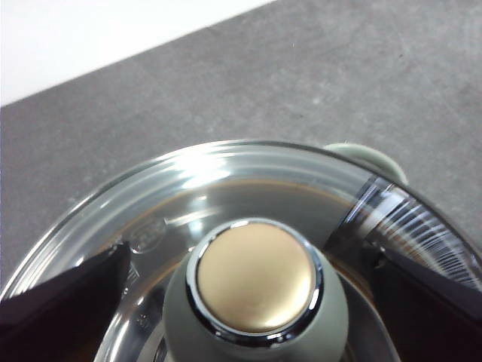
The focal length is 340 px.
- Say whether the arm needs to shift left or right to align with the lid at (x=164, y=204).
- Left, no doubt.
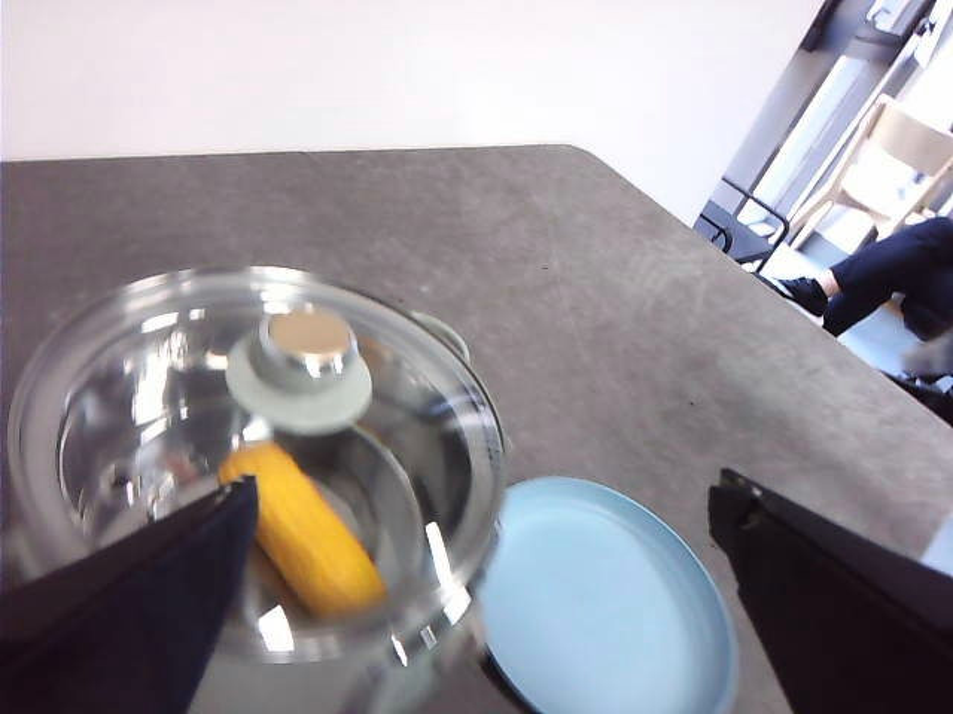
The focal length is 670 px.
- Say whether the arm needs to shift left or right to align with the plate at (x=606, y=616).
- Right, no doubt.
